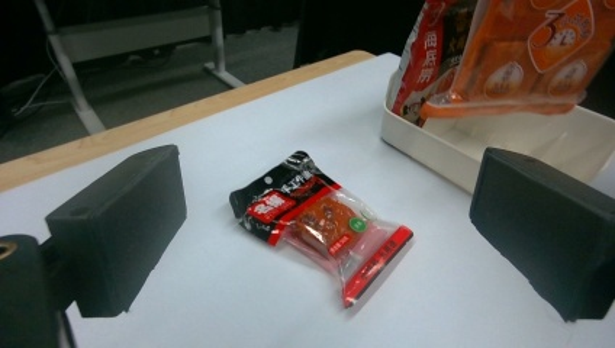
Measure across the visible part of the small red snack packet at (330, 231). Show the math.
Physical size ≈ 15.2 cm
Edges: (260, 177), (380, 270)
Size in the image = √((380 − 260)² + (270 − 177)²) = 152 px
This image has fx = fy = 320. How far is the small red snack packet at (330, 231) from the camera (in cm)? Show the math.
Distance = focal length × physical size ÷ size in the image = 320 × 15.2 ÷ 152 = 32.0 cm
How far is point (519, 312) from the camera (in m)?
0.27
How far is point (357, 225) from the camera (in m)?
0.29
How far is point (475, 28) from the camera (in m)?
0.30
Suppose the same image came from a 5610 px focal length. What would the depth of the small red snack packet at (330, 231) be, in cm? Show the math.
Distance = focal length × physical size ÷ size in the image = 5610 × 15.2 ÷ 152 = 561.0 cm
